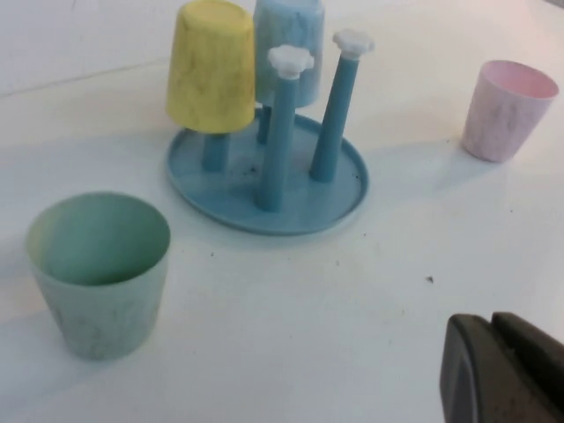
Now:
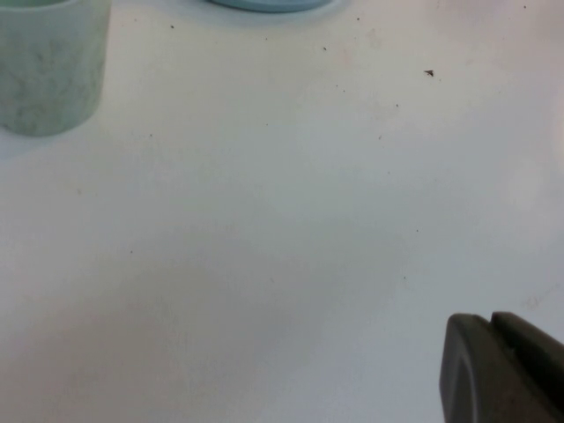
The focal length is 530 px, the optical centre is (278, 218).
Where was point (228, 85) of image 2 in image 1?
[258, 303]
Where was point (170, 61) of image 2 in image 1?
[211, 283]
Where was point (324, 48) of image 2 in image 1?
[337, 262]
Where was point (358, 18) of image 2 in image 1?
[364, 233]
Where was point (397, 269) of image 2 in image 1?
out of view
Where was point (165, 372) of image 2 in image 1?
out of view
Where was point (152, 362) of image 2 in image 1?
out of view
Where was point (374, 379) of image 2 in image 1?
out of view
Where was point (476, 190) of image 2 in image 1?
hidden
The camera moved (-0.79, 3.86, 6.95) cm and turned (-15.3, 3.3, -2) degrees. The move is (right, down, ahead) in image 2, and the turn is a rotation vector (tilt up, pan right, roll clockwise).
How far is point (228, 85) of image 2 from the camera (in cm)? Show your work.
Same point in image 1: (258, 303)
Lens distortion: small
Without the rotation = (258, 303) rotated by (15.3, -3.3, 2) degrees = (227, 159)
Disparity in y = 159 − 85 = 74 px
Pixels from centre = 159 − 218 = -59 px
Depth = (focal length × move down − pixels from centre × move ahead) / disparity = (530 × 3.86 − (-59) × 6.95) / 74 = (2045.8 − (-410.05)) / 74 = 2455.85 / 74 = 33.2 cm
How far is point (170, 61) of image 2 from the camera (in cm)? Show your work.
Same point in image 1: (211, 283)
Lens distortion: small
Without the rotation = (211, 283) rotated by (15.3, -3.3, 2) degrees = (179, 138)
Disparity in y = 138 − 61 = 77 px
Pixels from centre = 138 − 218 = -80 px
Depth = (focal length × move down − pixels from centre × move ahead) / disparity = (530 × 3.86 − (-80) × 6.95) / 77 = (2045.8 − (-556)) / 77 = 2601.8 / 77 = 33.8 cm
